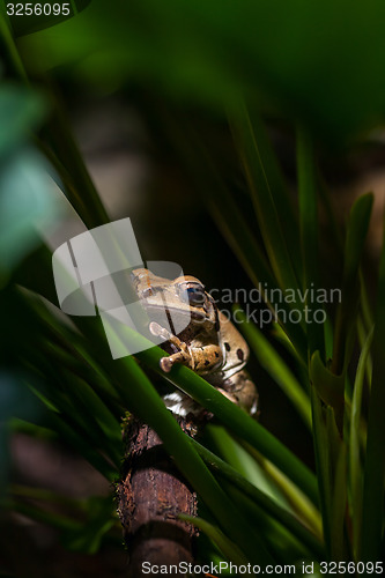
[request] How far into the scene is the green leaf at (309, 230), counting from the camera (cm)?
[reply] 27.3 cm
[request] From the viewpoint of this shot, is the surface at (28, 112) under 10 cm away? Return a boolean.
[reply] false
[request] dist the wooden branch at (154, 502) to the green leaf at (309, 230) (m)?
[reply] 0.103 m
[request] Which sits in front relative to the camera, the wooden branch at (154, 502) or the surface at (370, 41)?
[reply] the surface at (370, 41)
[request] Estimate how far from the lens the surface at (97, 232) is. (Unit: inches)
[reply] 10.1 in
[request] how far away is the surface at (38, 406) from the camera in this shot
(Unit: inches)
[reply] 12.6 in
